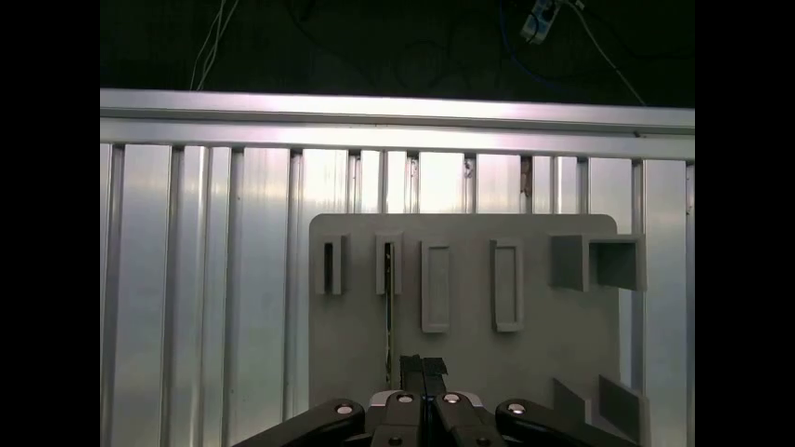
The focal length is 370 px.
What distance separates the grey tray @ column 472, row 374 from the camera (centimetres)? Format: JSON {"result_cm": 24.1}
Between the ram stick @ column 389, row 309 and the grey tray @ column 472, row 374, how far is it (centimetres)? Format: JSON {"result_cm": 7.0}
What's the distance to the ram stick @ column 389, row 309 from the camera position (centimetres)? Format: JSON {"result_cm": 23.5}
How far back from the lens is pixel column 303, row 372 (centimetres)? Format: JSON {"result_cm": 24.6}
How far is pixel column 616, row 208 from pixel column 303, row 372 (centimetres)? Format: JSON {"result_cm": 24.4}
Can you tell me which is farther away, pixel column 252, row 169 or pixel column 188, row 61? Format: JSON {"result": "pixel column 188, row 61"}
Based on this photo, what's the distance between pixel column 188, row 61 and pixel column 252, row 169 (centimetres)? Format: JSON {"result_cm": 106.0}
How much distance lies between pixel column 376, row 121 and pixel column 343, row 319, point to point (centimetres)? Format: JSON {"result_cm": 13.7}
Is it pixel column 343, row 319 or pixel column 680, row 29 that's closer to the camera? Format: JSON {"result": "pixel column 343, row 319"}
